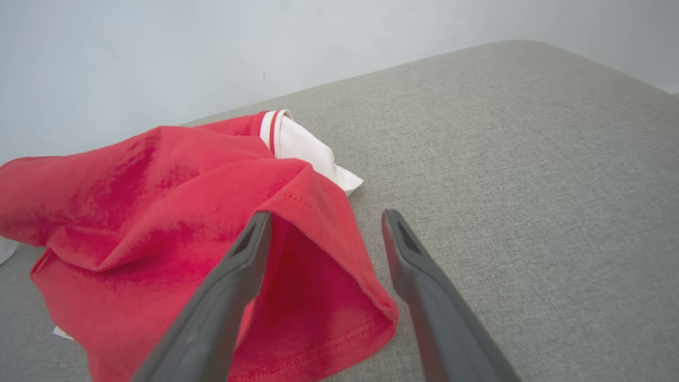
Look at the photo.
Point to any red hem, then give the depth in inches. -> (336, 336), 6.2 inches
